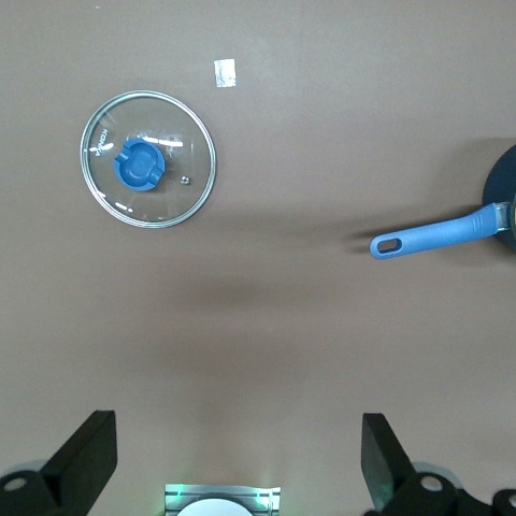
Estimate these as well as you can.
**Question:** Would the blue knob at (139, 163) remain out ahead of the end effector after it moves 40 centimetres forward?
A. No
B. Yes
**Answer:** A

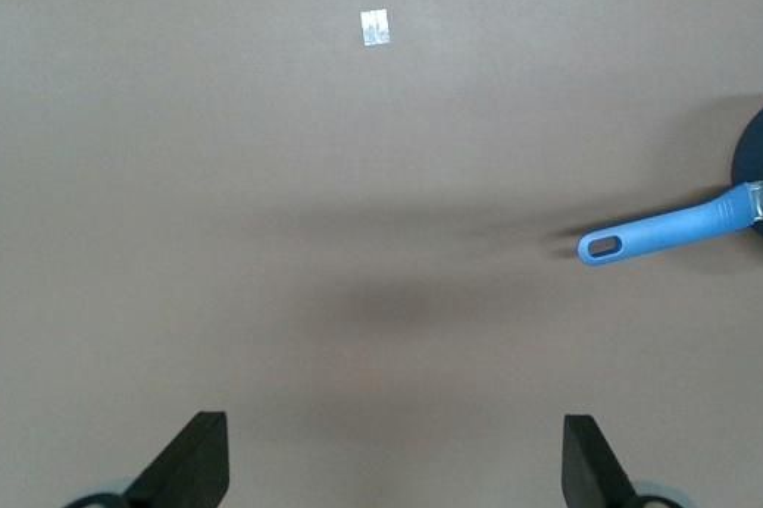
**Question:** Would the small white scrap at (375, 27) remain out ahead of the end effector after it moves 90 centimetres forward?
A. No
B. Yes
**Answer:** A

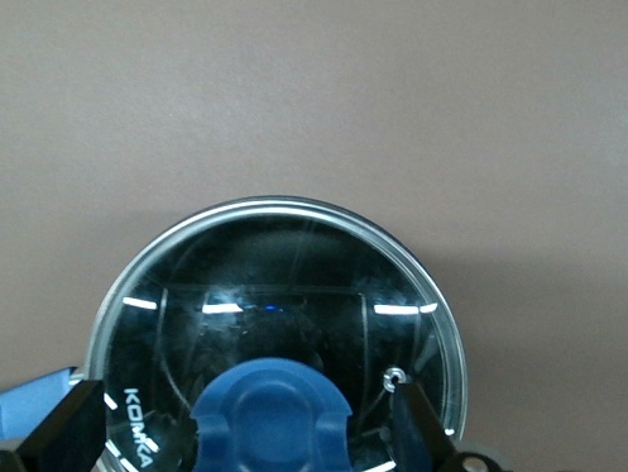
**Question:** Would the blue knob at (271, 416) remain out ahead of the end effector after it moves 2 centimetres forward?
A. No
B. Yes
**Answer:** A

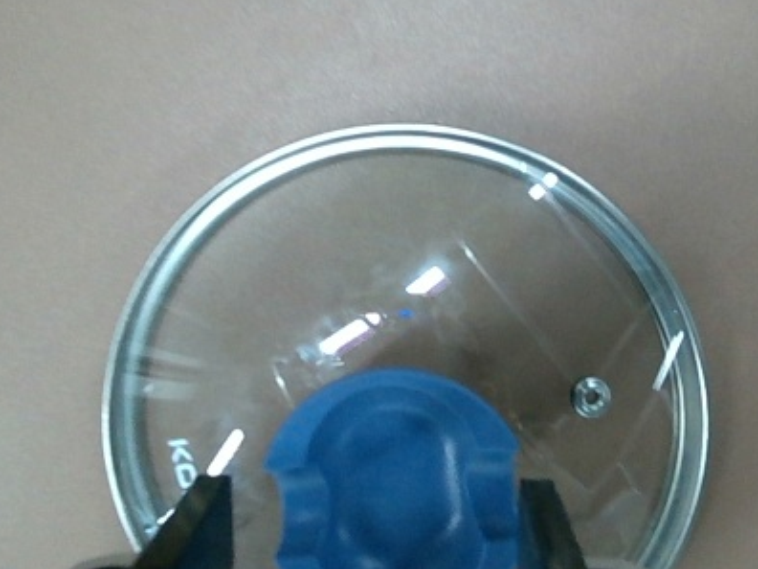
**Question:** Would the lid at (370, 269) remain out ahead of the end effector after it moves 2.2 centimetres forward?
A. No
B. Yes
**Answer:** B

